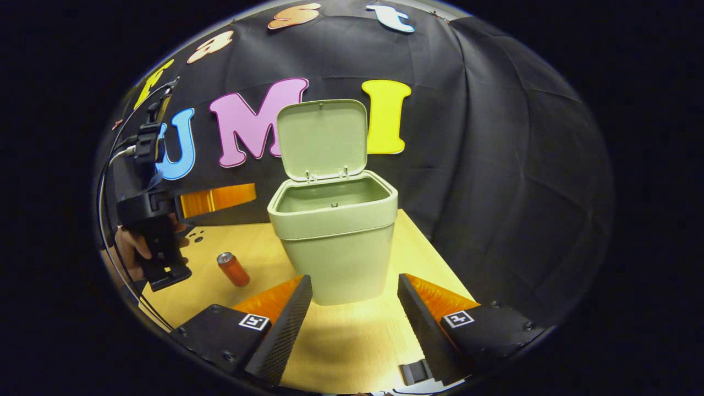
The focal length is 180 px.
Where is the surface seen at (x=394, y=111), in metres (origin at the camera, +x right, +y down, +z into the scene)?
(0.139, -0.348, 0.505)

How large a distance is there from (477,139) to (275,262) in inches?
35.38

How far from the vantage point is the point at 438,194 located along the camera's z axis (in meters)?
0.744

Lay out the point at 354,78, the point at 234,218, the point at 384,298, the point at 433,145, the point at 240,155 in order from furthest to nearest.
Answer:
the point at 234,218
the point at 433,145
the point at 240,155
the point at 354,78
the point at 384,298

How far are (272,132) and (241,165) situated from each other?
18.0cm

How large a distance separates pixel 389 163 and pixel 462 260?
0.654 m

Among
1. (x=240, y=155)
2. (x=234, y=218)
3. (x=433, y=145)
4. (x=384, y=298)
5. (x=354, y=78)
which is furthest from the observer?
(x=234, y=218)

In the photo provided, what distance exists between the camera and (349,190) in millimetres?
448

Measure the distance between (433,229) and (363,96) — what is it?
31.02 inches

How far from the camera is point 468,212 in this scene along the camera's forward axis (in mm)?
656

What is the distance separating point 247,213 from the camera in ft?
2.298

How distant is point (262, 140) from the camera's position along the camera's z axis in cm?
49.6

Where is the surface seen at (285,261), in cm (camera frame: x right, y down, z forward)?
(-22.1, 21.6, 52.6)

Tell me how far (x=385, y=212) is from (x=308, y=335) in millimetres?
342

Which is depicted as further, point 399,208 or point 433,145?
point 399,208

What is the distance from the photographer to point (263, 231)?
703mm

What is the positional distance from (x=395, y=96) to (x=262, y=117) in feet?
1.442

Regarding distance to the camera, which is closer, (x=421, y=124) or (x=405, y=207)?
(x=421, y=124)

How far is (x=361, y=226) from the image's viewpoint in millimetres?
263

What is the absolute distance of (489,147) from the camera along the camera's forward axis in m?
0.485

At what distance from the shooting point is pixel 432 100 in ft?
1.597

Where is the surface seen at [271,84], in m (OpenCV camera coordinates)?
(-0.254, -0.423, 0.389)
